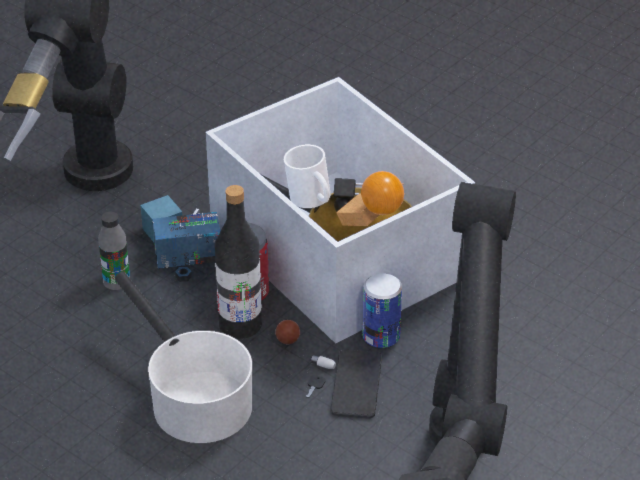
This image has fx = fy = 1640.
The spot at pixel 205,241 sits 299cm from the camera.
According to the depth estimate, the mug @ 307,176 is 290cm from the camera.
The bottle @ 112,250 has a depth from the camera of 291cm.
